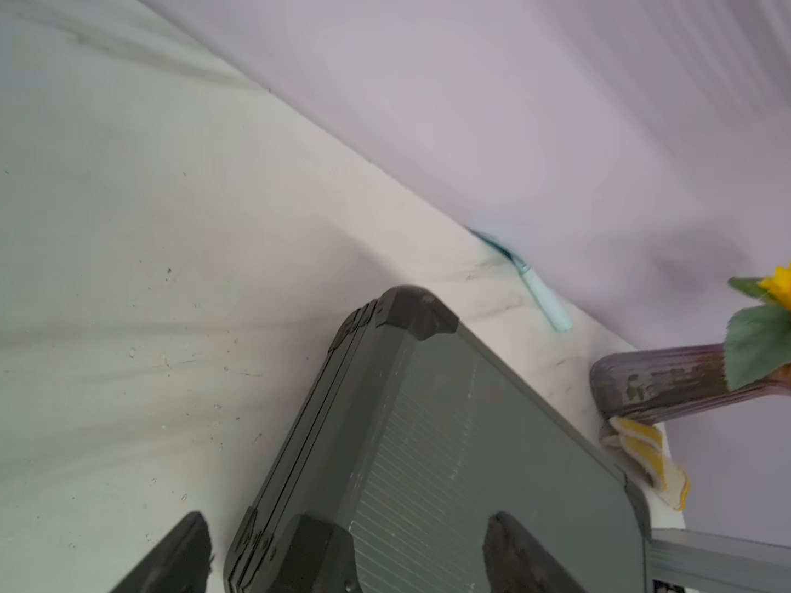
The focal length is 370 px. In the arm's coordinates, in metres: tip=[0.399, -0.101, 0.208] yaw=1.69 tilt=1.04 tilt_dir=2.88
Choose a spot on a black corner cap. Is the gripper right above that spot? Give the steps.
Black corner cap: pixel (315, 564)
Spot straight below the gripper: (199, 525)
Gap right in the image ≈ 0.035 m
Gap up in the image ≈ -0.014 m
Image right, in the arm's axes = (cos(yaw), sin(yaw)) = (cos(1.69), sin(1.69)) = (-0.119, 0.993)
Image up, in the arm's axes = (-sin(yaw), cos(yaw)) = (-0.993, -0.119)
Move = gap right × image right + gap up × image up = 0.035 × (-0.119, 0.993) + (-0.014) × (-0.993, -0.119) = (0.010, 0.036) m
New position = tip + move = (0.399, -0.101) + (0.010, 0.036) = (0.409, -0.065) m
Distance to move = √(0.010² + 0.036²) = 0.037 m
Lined up (within 0.02 m)? 0.037 ≥ 0.02, so no
